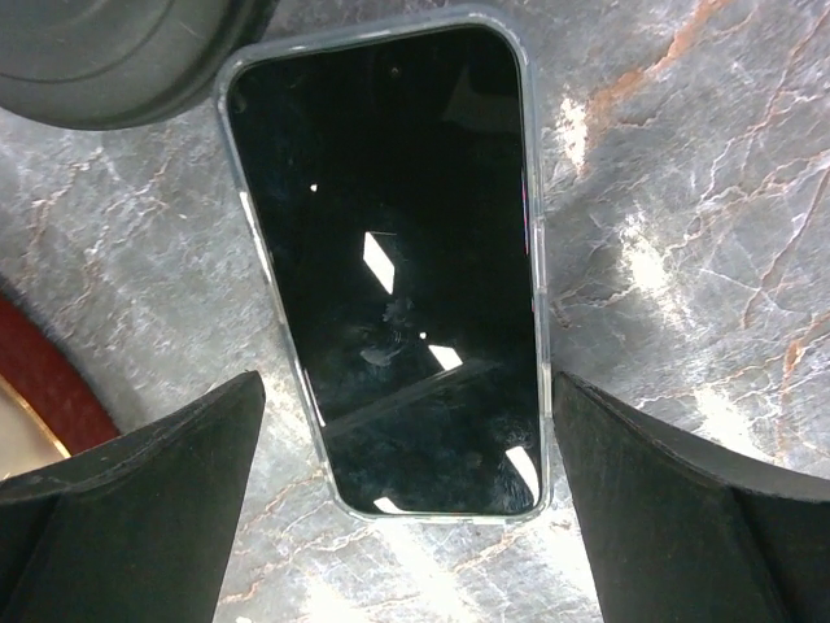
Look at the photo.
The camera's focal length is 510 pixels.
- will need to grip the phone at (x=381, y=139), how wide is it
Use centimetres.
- ~7.4 centimetres.
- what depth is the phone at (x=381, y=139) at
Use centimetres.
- ~12.1 centimetres.
